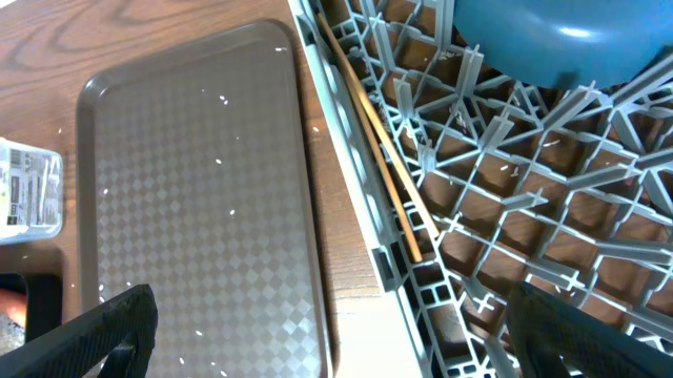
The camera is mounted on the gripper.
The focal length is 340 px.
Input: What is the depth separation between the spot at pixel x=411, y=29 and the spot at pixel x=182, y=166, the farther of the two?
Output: 7.4 cm
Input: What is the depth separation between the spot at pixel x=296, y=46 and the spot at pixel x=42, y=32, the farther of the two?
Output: 11.6 cm
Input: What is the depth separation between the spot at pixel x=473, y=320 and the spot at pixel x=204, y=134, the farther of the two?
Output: 9.7 cm
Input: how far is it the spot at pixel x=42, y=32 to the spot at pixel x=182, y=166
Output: 33.2 cm
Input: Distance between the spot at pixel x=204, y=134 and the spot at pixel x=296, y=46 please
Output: 14.3 cm
